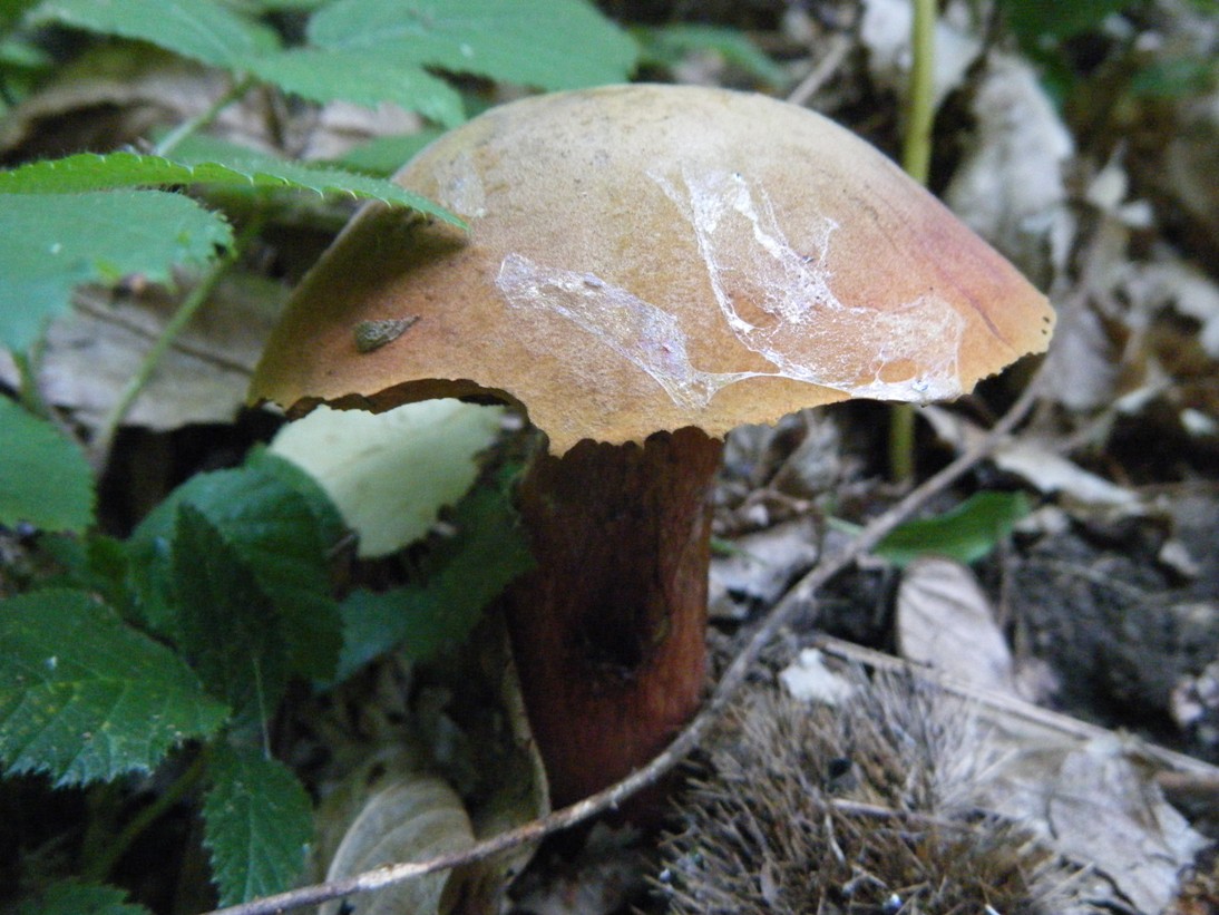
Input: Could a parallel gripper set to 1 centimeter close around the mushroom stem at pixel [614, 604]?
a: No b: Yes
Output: a
